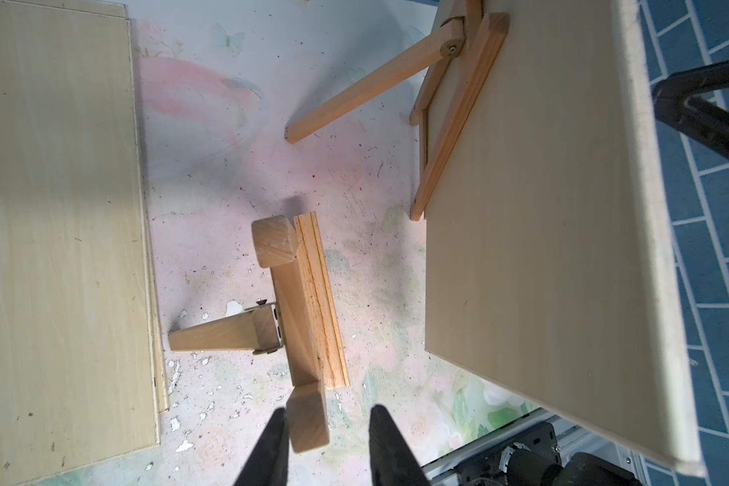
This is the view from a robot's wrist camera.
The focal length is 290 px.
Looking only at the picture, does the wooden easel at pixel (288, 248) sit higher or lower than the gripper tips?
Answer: higher
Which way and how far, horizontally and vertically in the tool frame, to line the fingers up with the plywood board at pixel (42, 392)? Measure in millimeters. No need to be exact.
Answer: left 273, down 150
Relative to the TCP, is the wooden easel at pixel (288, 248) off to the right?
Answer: no
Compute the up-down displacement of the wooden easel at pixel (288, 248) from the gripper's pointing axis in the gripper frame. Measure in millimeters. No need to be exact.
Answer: up 35
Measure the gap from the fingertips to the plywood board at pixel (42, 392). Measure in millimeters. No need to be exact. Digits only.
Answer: 335
